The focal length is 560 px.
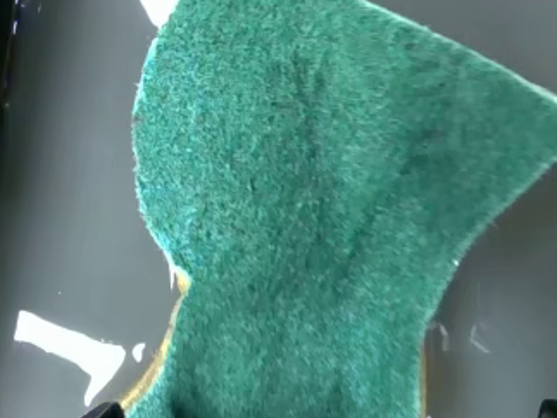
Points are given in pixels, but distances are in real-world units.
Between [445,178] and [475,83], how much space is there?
0.051 feet

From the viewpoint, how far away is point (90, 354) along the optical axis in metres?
0.139

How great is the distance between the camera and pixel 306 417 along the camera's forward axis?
103 mm

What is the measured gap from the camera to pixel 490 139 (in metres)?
0.086

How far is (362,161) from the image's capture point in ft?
0.299

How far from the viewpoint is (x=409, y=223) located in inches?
3.61

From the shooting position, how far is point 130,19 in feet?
0.396

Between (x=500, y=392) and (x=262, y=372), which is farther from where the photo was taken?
(x=500, y=392)

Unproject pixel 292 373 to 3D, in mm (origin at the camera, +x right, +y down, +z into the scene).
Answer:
(3, 30, 101)

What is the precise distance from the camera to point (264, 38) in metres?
0.090

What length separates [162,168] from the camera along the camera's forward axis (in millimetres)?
96

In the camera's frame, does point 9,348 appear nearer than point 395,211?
No

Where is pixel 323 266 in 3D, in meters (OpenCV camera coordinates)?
(0.008, 0.010, 0.097)

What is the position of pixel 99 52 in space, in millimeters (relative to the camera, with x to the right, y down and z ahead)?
(-37, -33, 123)

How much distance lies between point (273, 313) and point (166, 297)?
4.3cm

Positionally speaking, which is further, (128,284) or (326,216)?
(128,284)

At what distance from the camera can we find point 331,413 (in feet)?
0.335

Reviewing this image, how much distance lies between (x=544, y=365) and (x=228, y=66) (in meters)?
0.095

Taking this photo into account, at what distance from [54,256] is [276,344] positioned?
0.064 metres

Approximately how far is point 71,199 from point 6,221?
1.7 centimetres

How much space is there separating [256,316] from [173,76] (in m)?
0.042
